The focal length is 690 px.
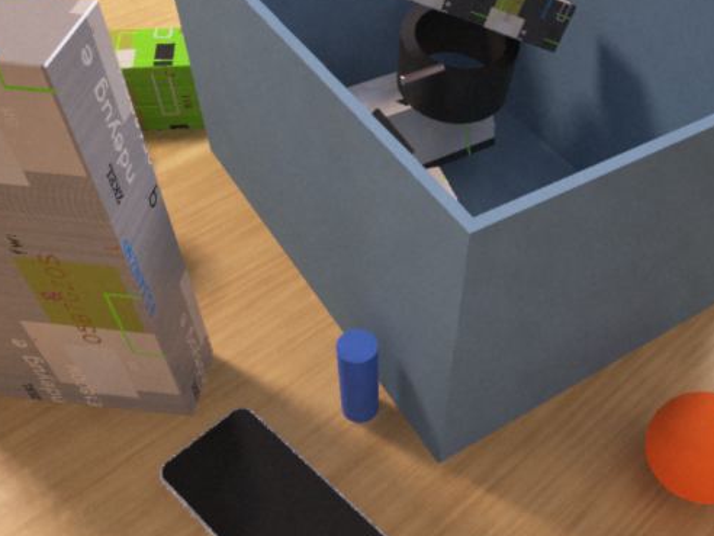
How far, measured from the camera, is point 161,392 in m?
0.480

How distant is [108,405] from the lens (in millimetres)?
505

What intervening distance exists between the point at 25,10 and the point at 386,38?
44.2cm

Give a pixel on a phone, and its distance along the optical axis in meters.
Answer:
(279, 520), 0.434 meters

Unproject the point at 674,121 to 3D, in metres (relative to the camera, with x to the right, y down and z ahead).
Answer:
(0.254, -0.117, 0.545)

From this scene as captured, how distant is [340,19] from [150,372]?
0.389m

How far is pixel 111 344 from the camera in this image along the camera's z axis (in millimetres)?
445

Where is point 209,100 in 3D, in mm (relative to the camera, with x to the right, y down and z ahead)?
(-126, -143, 631)

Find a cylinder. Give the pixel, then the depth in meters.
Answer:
[359, 375], 0.446 meters

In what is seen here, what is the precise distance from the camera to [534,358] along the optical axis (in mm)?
432

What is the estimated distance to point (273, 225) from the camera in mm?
607

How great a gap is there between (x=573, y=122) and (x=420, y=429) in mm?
348

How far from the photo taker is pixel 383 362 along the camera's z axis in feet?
1.591

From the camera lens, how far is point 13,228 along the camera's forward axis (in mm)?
378

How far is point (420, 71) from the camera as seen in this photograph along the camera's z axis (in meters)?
0.538
